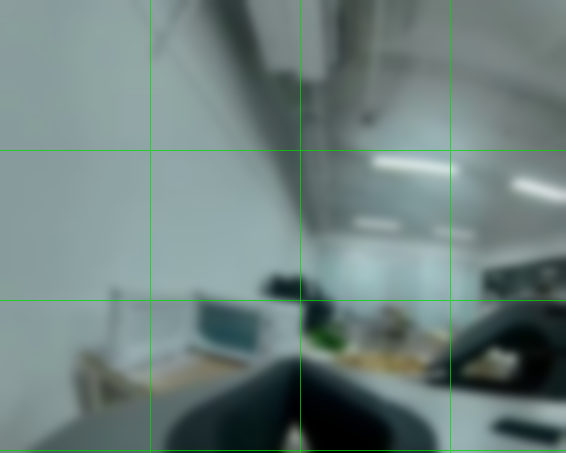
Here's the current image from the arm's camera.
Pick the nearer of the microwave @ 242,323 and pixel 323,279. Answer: It looks like the microwave @ 242,323 is nearer.
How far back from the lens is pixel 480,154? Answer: I'd say 10.0 feet.
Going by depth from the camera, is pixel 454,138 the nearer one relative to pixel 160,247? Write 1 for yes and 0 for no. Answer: 0
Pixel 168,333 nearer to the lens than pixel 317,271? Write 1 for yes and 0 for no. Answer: 1
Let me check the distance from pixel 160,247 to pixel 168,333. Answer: approx 1.7 feet
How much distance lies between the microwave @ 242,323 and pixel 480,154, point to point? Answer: Best guess: 14.7 feet.
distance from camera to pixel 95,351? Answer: 1.9 feet from the camera.
